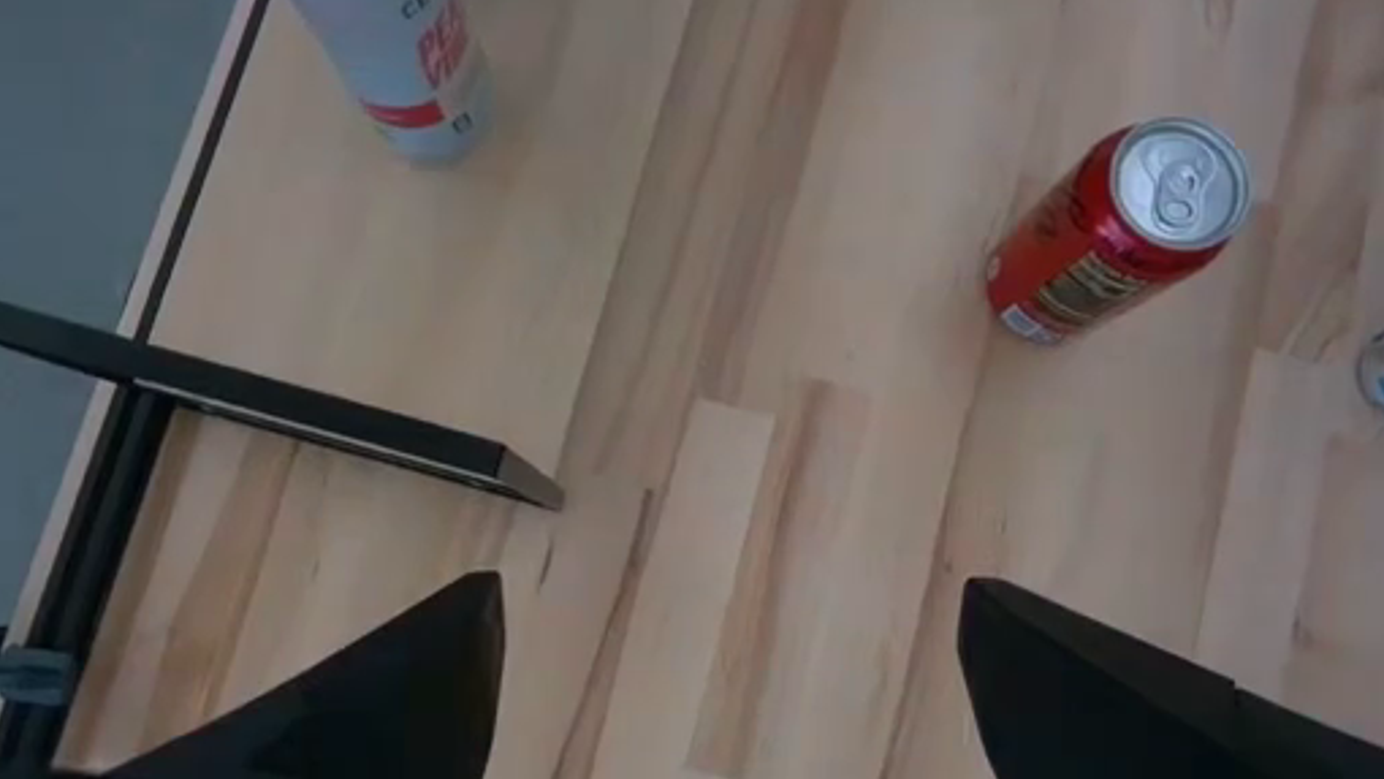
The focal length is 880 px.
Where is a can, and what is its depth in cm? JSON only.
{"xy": [1143, 210], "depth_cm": 33.3}
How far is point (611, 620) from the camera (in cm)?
43.1
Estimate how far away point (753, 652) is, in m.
0.430
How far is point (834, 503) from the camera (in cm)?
44.0
